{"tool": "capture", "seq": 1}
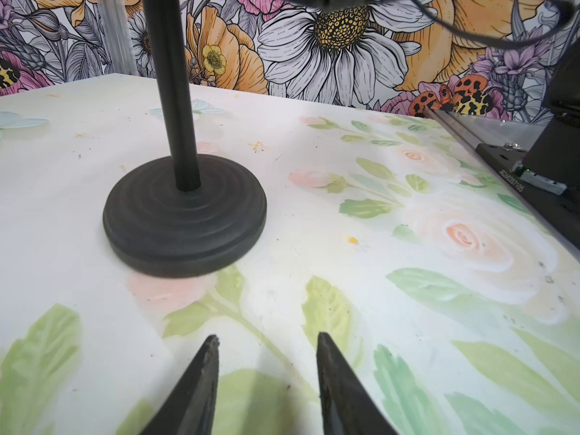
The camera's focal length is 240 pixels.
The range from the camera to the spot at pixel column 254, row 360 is 11.3 centimeters.
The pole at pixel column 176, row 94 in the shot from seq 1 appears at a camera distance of 13.7 centimeters.
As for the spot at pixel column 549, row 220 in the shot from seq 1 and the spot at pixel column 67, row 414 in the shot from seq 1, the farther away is the spot at pixel column 549, row 220 in the shot from seq 1.
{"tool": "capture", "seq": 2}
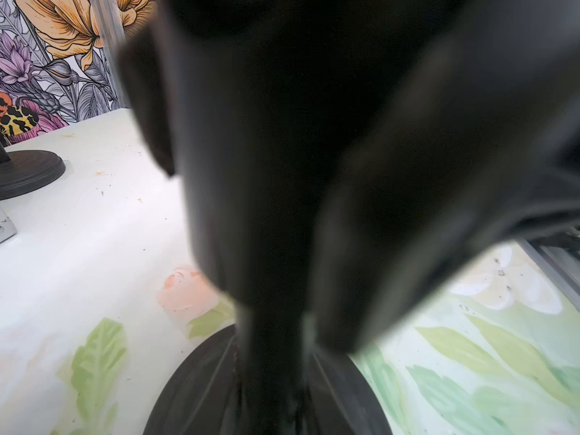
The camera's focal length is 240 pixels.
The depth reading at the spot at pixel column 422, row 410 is 13.6 centimeters.
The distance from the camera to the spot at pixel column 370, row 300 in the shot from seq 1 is 15.0 centimeters.
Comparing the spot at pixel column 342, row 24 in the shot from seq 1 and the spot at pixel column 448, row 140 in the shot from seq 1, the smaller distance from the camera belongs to the spot at pixel column 448, row 140 in the shot from seq 1.
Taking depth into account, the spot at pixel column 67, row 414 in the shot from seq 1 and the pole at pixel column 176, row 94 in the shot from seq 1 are 14.9 centimeters apart.
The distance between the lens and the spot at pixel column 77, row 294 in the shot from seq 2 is 17.1 centimeters.
